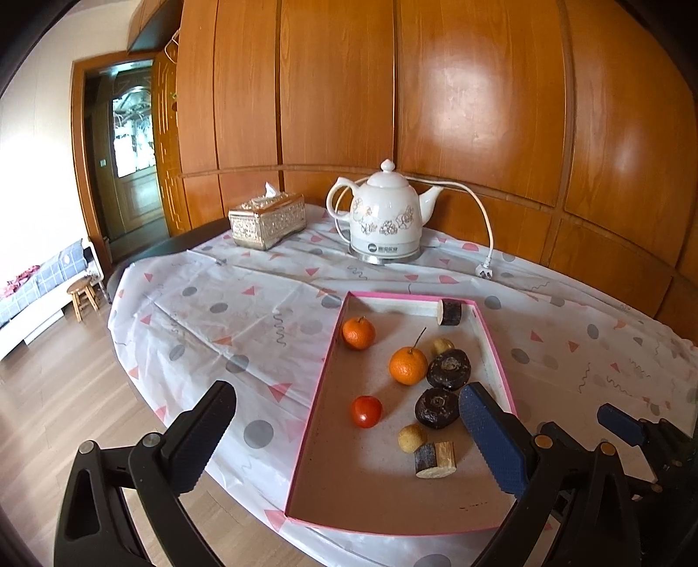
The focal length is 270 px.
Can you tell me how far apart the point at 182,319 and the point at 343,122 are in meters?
0.577

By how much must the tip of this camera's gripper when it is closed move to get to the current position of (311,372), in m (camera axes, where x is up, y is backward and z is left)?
(-0.041, -0.160, 0.039)

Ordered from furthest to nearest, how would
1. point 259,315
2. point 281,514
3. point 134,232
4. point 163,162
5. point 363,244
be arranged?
point 134,232 > point 163,162 > point 363,244 > point 259,315 > point 281,514

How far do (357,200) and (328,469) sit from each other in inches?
17.59

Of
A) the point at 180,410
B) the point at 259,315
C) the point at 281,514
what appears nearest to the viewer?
the point at 281,514

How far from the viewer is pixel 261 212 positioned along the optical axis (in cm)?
54.4

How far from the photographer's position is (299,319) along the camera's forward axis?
0.372 meters

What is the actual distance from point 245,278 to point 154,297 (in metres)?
0.193

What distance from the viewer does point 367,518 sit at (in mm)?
156

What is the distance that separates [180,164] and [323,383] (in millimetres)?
1370

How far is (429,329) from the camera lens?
1.132ft

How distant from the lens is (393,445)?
212 millimetres

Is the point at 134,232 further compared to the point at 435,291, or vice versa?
the point at 134,232

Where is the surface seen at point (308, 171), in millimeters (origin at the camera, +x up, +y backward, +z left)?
(378, -697, 110)

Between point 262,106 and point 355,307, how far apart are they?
733 millimetres

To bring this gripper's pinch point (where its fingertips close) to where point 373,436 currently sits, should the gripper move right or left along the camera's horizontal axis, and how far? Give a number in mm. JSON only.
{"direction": "right", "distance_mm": 24}

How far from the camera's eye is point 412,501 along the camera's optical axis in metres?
0.166

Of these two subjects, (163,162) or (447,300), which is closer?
(447,300)

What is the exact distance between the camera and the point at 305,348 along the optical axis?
1.064 ft

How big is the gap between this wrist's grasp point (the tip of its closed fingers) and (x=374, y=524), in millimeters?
136

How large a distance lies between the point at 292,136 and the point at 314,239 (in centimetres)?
34.9

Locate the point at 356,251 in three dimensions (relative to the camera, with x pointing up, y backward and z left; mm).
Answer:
(106, -537, -20)

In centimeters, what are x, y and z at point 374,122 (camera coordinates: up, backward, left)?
(42.8, -52.6, -6.5)

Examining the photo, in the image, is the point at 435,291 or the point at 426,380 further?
the point at 435,291

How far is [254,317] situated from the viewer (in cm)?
37.8

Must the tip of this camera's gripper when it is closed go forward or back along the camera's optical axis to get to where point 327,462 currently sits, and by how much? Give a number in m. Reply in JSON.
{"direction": "forward", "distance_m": 0.069}

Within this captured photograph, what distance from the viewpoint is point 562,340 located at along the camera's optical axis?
32.3 centimetres
